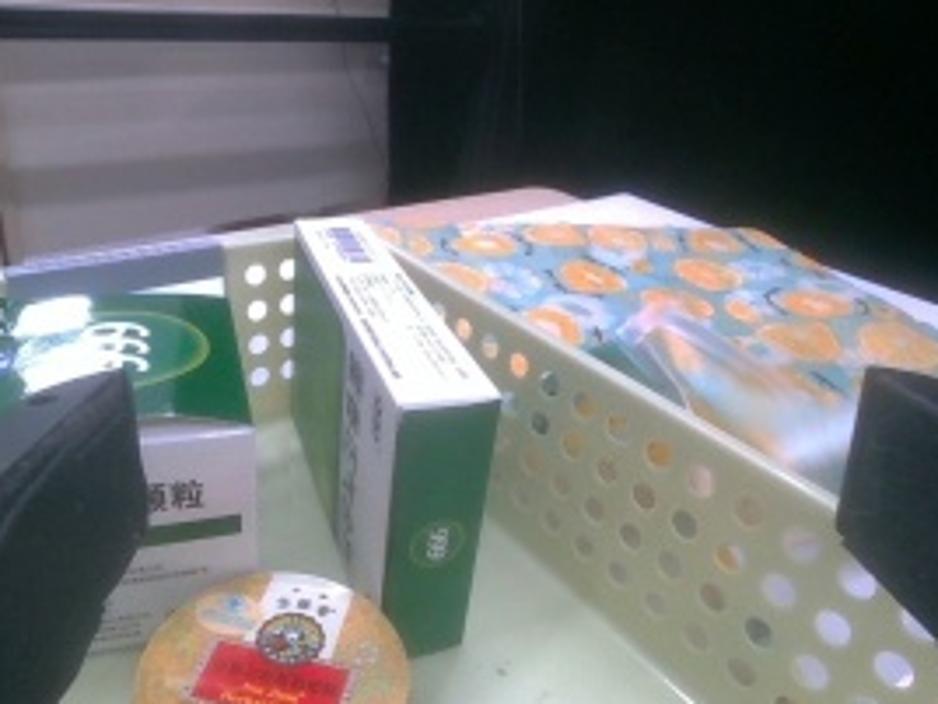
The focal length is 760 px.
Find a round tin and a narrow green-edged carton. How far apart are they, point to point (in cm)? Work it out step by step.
Round tin: at (271, 677), depth ≈ 19.4 cm
Narrow green-edged carton: at (397, 401), depth ≈ 19.0 cm
Offset in the image plane ≈ 7.8 cm
Depth offset = 19.4 − 19.0 = 0.4 cm
Straight-line distance = √(offset in the image plane² + depth offset²) = √(7.8² + 0.4²) = 7.8 cm
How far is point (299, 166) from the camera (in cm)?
181.8
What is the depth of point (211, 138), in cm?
163.9
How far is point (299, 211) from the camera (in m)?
1.872
